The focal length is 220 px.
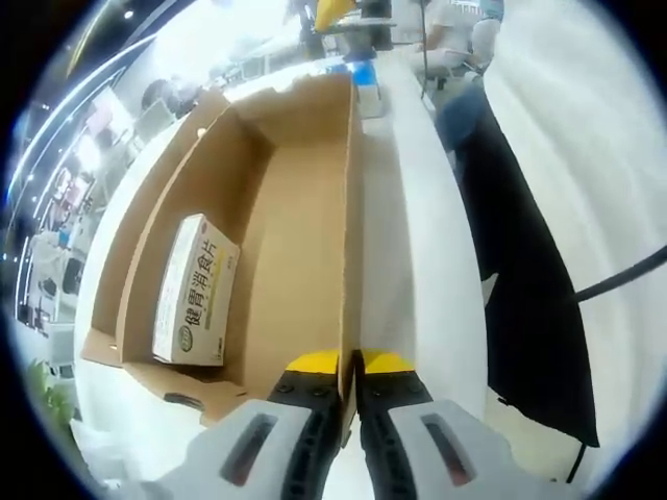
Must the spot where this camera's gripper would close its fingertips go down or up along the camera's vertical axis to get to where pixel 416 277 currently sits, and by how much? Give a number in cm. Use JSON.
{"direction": "up", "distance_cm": 3.2}

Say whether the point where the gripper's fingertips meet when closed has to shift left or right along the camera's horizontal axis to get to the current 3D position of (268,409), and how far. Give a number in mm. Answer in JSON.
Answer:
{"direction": "left", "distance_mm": 21}

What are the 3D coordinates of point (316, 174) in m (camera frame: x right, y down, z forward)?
(-0.032, -0.086, 0.228)

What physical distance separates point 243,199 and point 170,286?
13.8 cm

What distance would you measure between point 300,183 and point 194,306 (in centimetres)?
16.1

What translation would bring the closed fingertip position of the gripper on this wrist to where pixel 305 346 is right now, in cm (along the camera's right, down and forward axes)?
(-2.7, 1.9, 3.0)

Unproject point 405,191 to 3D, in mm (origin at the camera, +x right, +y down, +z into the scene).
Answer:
(59, -60, 202)

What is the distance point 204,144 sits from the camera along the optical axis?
175mm

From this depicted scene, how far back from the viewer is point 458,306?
14.9 cm

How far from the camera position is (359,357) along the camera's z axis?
90 millimetres

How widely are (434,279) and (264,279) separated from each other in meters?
0.143

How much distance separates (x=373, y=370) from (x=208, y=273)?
0.480 ft

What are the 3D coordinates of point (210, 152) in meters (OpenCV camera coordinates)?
(-0.144, -0.108, 0.185)

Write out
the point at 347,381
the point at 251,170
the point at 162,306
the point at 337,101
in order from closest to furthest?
the point at 347,381
the point at 162,306
the point at 337,101
the point at 251,170

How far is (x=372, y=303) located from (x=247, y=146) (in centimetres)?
23.9

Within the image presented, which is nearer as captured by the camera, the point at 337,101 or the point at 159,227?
the point at 159,227

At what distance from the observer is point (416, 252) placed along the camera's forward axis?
0.573 ft

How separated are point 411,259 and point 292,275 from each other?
0.099 meters

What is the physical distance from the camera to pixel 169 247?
0.450 ft

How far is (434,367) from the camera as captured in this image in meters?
0.135

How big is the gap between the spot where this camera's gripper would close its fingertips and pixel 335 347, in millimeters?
33

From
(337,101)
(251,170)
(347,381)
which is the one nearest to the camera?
(347,381)

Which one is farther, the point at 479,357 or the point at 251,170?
the point at 251,170

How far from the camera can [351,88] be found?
0.173 meters

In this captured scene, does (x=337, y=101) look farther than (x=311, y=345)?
Yes

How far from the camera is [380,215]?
0.642 feet

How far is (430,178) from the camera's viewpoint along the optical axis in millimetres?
204
